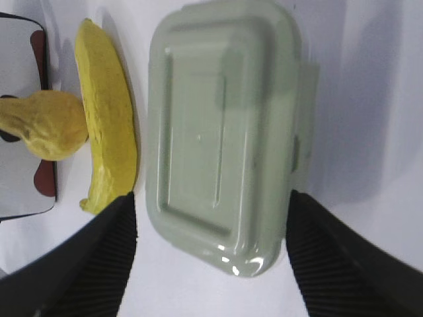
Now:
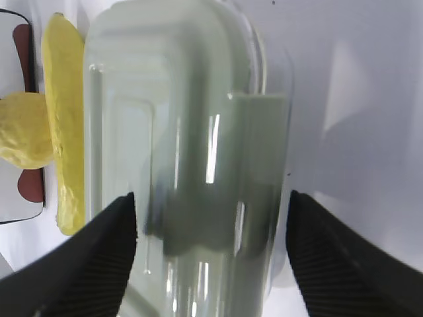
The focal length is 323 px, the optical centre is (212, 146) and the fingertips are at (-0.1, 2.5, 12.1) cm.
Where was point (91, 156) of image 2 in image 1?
[162, 122]
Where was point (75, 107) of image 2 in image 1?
[111, 99]
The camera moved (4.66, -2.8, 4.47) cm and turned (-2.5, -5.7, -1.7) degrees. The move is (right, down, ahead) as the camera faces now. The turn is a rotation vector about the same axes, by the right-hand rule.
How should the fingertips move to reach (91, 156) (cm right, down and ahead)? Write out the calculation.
Match in image 1: (162, 122)
Lens distortion: small
Without the rotation = (162, 122) rotated by (2.5, 5.7, 1.7) degrees = (195, 107)
Disparity in x = 195 - 91 = 104 px
Pixels from centre = 195 - 212 = -17 px
Depth = (focal length × move right - pixels from centre × move ahead) / disparity = (323 × 4.66 - (-17) × 4.47) / 104 = (1505.18 - (-75.99)) / 104 = 1581.17 / 104 = 15.2 cm
Right of the camera = (x - centre x) × depth / focal length = (91 - 212) × 15.2 / 323 = -5.7 cm
Down from the camera = (y - centre y) × depth / focal length = (156 - 146) × 15.2 / 323 = 0.5 cm
Offset = (right, down, depth) - fingertips = (-5.7, 0.5, 15.2) - (-0.1, 2.5, 12.1) = (-5.6, -2.0, 3.1) cm
Between the fingers? no
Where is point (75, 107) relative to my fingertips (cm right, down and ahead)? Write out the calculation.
Match in image 1: (111, 99)
Lens distortion: small
Without the rotation = (111, 99) rotated by (2.5, 5.7, 1.7) degrees = (146, 83)
Disparity in x = 146 - 75 = 71 px
Pixels from centre = 146 - 212 = -66 px
Depth = (focal length × move right - pixels from centre × move ahead) / disparity = (323 × 4.66 - (-66) × 4.47) / 71 = (1505.18 - (-295.02)) / 71 = 1800.2 / 71 = 25.4 cm
Right of the camera = (x - centre x) × depth / focal length = (75 - 212) × 25.4 / 323 = -10.8 cm
Down from the camera = (y - centre y) × depth / focal length = (107 - 146) × 25.4 / 323 = -3.1 cm
Offset = (right, down, depth) - fingertips = (-10.8, -3.1, 25.4) - (-0.1, 2.5, 12.1) = (-10.7, -5.6, 13.3) cm
Between the fingers? no
